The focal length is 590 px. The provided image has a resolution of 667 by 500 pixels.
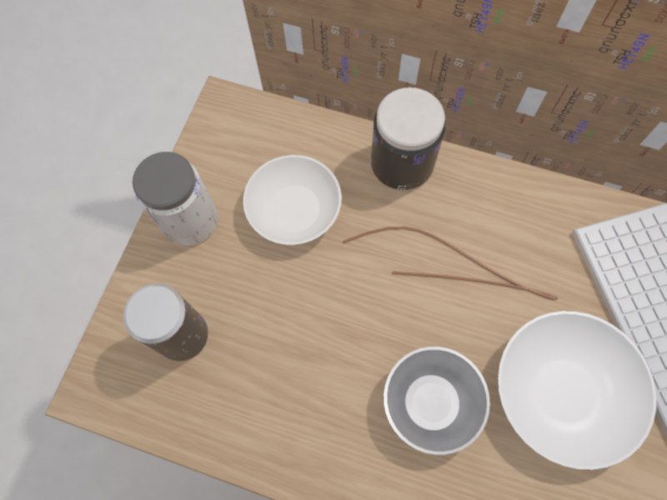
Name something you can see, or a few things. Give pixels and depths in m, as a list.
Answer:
- can (165, 322): 0.626 m
- jar (407, 137): 0.698 m
- bowl (292, 199): 0.802 m

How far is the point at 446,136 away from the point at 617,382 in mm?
561

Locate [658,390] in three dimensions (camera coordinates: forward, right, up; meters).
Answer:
(0.696, 0.382, -0.165)

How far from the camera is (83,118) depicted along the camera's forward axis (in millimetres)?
1640

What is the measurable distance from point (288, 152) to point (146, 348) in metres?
0.326

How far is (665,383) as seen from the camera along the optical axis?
0.696 m

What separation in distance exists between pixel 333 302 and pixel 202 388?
19.4 centimetres

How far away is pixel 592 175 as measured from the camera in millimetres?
1066

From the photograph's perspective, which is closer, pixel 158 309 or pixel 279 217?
pixel 158 309

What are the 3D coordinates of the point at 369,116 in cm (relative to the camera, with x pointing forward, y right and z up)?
(112.8, 6.9, 25.5)

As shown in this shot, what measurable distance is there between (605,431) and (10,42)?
1836 mm

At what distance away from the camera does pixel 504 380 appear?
27.21 inches

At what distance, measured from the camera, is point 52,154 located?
1603 millimetres

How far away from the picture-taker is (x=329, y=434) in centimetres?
70.1

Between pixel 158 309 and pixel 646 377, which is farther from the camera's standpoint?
pixel 646 377

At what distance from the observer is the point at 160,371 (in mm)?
731

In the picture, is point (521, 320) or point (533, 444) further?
point (521, 320)

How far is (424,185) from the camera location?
80.9 centimetres
